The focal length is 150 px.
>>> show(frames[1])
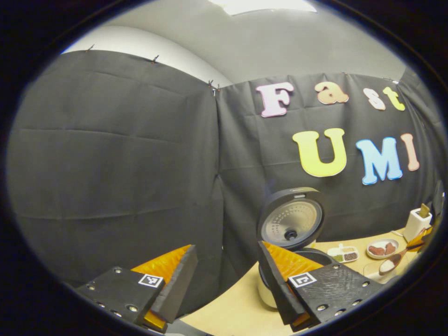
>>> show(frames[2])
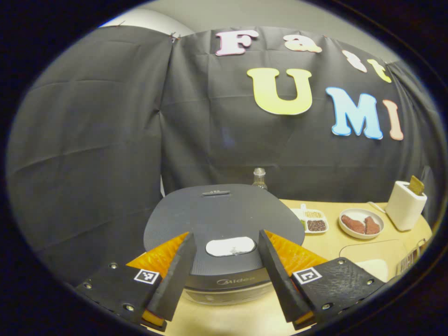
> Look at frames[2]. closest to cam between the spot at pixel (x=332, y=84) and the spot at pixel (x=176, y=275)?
The spot at pixel (x=176, y=275), I think.
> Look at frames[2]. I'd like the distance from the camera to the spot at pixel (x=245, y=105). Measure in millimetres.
Maybe 692 millimetres.
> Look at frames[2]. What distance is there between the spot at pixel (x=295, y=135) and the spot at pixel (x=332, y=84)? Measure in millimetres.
roughly 432 millimetres
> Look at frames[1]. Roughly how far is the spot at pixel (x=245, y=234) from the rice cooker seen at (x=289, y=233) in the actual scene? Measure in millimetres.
It comes to 593 millimetres.
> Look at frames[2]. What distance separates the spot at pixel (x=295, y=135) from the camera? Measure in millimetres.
It's roughly 649 millimetres from the lens.
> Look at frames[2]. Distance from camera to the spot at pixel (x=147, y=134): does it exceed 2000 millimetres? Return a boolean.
False
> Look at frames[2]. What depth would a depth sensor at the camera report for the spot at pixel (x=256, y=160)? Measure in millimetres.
Maybe 742 millimetres.
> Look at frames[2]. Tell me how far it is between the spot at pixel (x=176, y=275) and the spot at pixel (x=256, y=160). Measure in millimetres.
Best guess: 707 millimetres.
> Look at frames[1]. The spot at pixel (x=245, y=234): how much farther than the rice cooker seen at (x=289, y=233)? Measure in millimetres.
I'd say 519 millimetres.
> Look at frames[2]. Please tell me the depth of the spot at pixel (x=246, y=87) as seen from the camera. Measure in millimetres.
It's 673 millimetres away.
